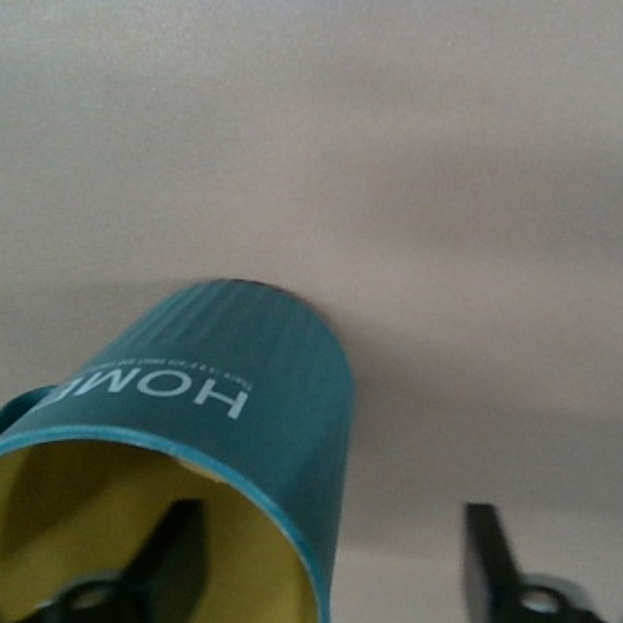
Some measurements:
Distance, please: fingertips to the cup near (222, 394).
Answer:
0.049m
